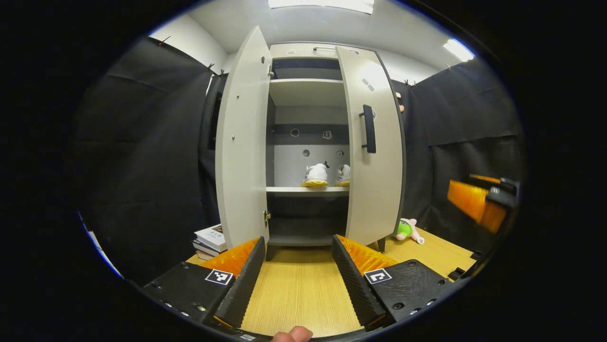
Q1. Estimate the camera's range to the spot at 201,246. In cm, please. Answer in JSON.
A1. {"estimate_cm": 43.7}

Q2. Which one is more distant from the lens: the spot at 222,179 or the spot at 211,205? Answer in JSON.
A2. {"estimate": "spot at 211,205"}

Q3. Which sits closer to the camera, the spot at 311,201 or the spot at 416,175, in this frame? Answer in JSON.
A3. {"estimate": "spot at 311,201"}

